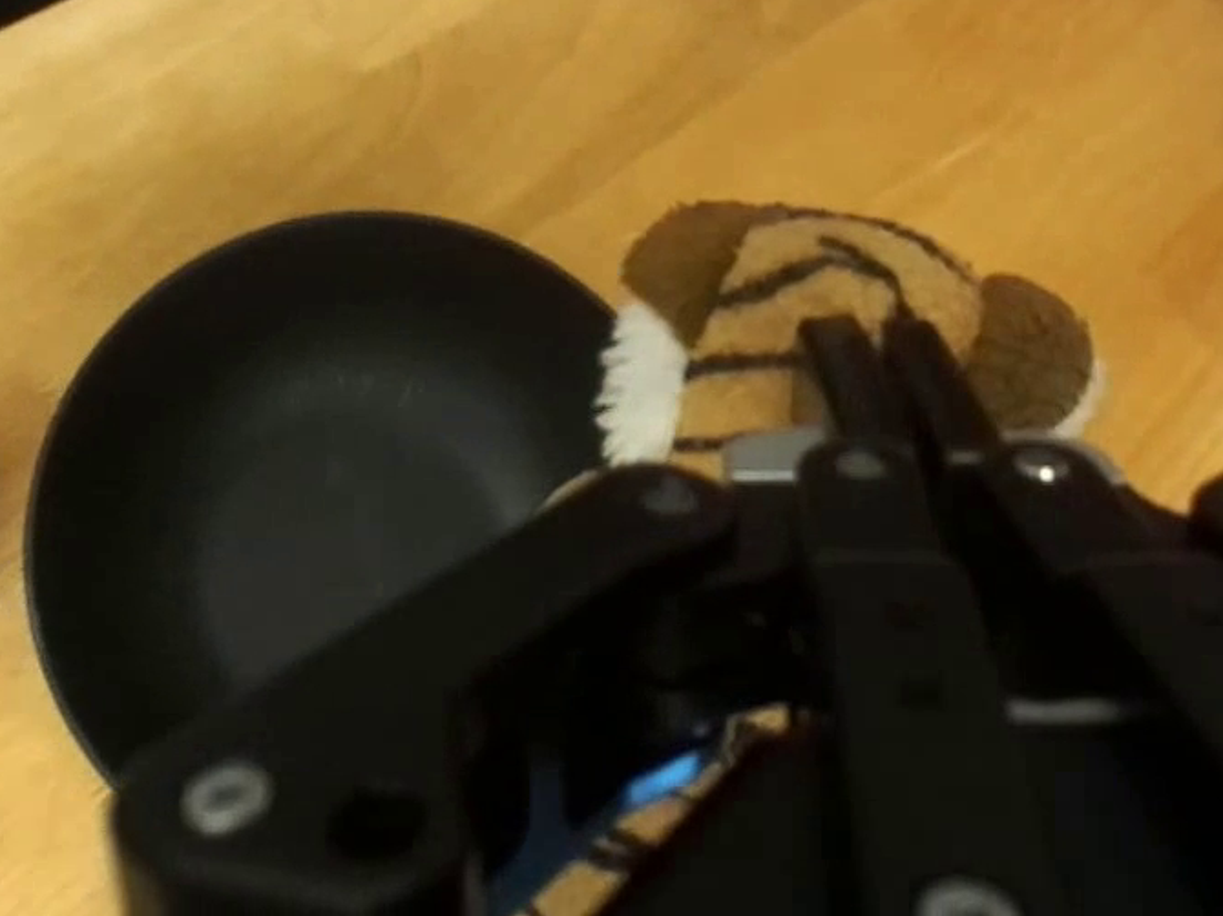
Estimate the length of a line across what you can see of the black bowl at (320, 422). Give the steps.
Real size ≈ 15.7 cm
Edge pixels: (28, 599), (555, 266)
Apparent size = √((555 − 28)² + (599 − 266)²) = 623 px
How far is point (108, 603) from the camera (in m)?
0.333
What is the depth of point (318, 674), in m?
0.097
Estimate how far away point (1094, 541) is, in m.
0.115
